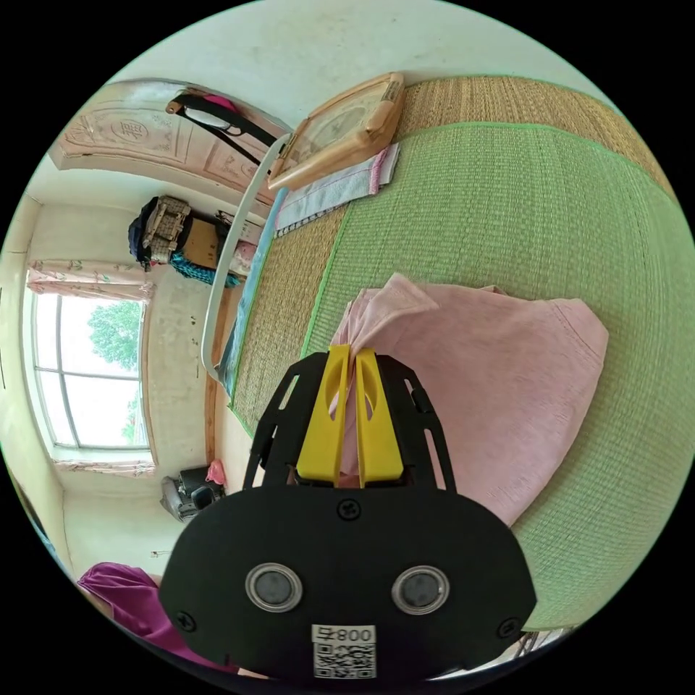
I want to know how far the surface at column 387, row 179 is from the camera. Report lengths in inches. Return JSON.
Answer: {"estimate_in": 10.8}
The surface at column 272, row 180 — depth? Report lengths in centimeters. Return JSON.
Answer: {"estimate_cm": 43.5}
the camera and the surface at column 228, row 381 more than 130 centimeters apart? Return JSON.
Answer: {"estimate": false}
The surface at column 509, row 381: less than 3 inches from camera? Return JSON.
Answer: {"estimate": false}
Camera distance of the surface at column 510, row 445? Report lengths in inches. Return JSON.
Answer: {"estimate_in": 6.3}
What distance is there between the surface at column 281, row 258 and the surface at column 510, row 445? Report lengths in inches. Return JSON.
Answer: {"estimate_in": 23.0}
